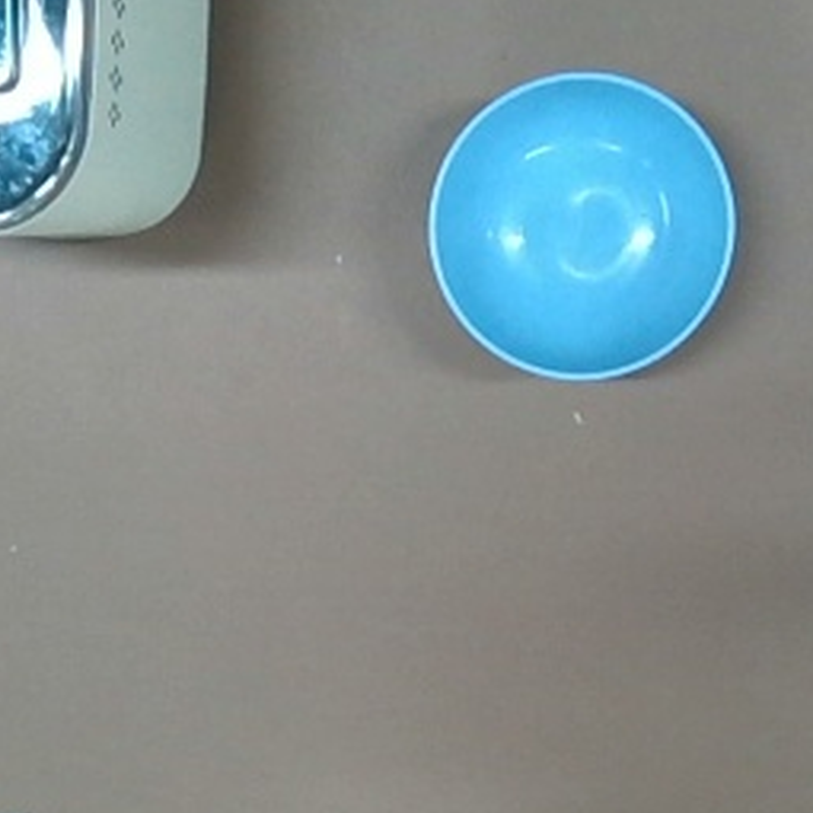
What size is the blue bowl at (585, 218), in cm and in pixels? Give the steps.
Actual span ≈ 13.5 cm
Edge pixels: (583, 74), (583, 377)
Span in the image = 377 - 74 = 303 px
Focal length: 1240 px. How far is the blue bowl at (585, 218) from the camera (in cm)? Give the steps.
Distance = focal length · actual span / span in the image = 1240 · 13.5 / 303 = 55.2 cm
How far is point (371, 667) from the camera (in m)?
0.638
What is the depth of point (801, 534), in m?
0.616
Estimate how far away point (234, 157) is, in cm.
60.4
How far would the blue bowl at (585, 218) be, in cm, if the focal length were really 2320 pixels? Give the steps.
Distance = focal length · actual span / span in the image = 2320 · 13.5 / 303 = 103.4 cm
